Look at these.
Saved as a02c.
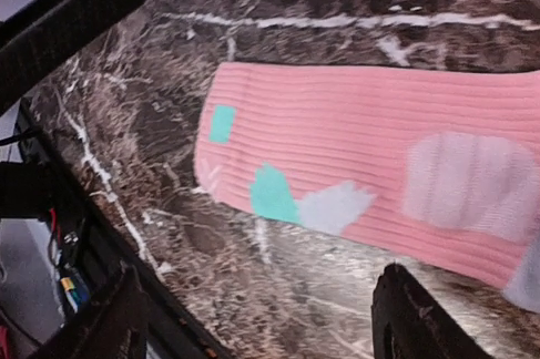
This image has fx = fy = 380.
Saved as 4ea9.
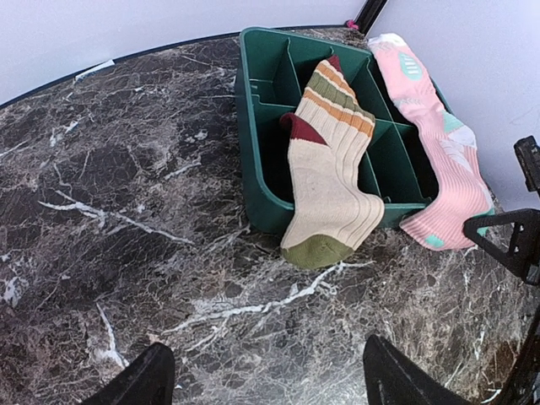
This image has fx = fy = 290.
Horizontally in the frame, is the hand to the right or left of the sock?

left

